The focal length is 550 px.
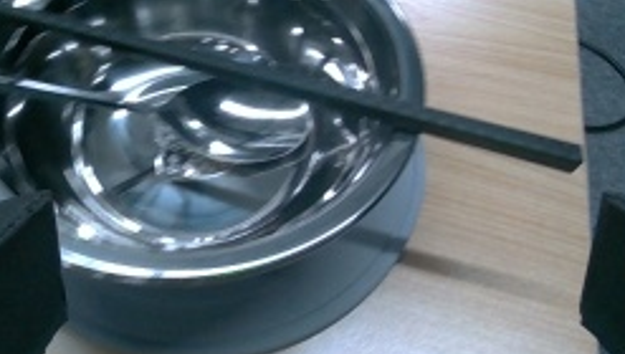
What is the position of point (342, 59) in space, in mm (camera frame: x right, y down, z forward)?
(10, -40, 187)

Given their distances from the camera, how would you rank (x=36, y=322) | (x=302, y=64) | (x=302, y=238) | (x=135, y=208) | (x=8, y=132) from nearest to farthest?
(x=36, y=322) < (x=302, y=238) < (x=8, y=132) < (x=135, y=208) < (x=302, y=64)

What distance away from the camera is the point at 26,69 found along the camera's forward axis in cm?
16.4

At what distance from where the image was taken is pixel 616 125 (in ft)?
3.55

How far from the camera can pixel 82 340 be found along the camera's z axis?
15.9cm

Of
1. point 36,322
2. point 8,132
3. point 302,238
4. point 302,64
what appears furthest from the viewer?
point 302,64

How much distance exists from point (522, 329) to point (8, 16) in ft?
0.60

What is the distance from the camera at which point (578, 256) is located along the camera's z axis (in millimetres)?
195

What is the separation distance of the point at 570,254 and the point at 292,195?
98mm

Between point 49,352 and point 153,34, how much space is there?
0.374ft

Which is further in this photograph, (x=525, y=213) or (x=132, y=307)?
(x=525, y=213)

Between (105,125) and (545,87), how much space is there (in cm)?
17.6

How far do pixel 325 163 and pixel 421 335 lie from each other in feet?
0.20

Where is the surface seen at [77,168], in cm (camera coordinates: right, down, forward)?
(-7.7, -0.3, 17.4)

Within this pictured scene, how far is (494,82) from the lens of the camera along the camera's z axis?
23.4cm

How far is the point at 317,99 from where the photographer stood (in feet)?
0.49

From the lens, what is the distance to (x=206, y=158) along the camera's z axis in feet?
0.61

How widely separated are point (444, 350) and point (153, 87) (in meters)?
0.13

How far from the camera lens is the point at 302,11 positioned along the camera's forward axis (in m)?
0.20

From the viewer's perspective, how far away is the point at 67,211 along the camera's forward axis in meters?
0.16

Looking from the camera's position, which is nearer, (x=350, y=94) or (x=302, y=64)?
(x=350, y=94)

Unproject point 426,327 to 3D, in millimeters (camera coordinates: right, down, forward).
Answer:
(35, 47, 174)

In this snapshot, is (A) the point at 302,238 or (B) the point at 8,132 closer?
(A) the point at 302,238
